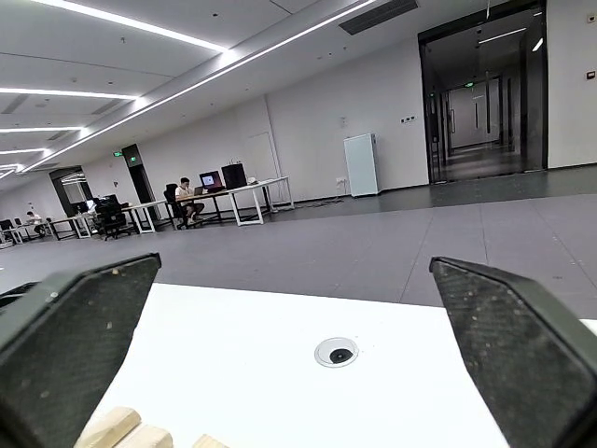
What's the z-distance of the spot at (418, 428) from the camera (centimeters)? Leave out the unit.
25.3
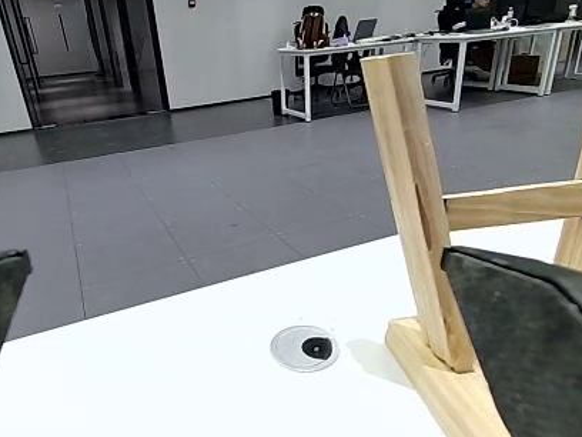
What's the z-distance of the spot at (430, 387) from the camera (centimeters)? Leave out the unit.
32.5
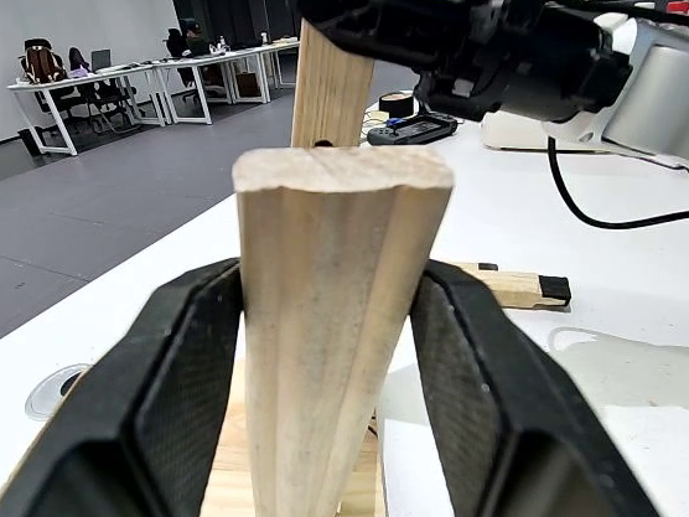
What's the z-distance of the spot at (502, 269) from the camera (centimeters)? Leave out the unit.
37.9
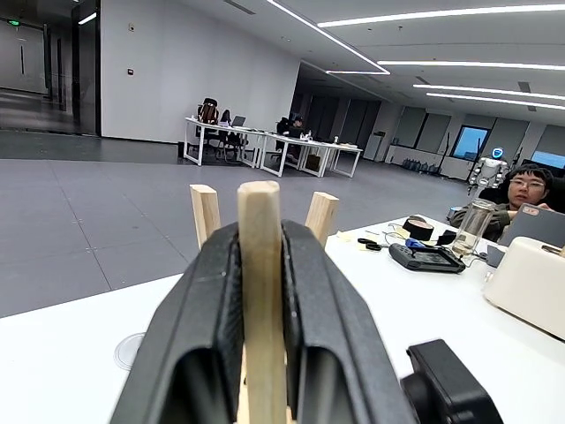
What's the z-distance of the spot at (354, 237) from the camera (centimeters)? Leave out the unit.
93.3
